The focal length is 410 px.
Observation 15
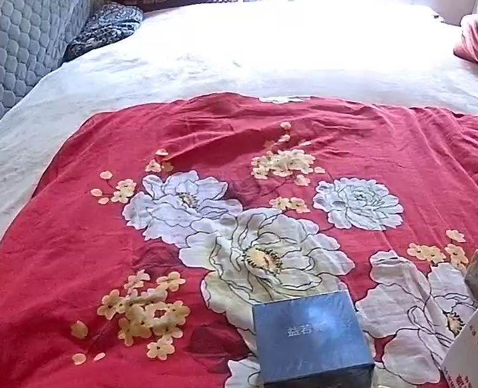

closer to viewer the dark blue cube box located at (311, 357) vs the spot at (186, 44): The dark blue cube box located at (311, 357)
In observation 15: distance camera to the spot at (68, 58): 1.196 meters
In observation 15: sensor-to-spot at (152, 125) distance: 0.632 meters
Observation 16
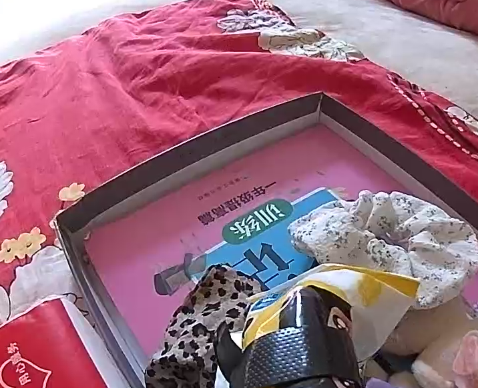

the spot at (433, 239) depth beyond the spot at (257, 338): 0.071 meters
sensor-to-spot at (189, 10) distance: 0.558 meters
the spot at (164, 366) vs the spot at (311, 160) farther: The spot at (311, 160)
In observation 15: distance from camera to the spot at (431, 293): 0.343 meters
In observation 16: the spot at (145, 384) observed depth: 0.184 meters
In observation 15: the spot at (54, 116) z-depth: 0.755 meters
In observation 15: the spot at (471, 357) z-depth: 0.237 meters
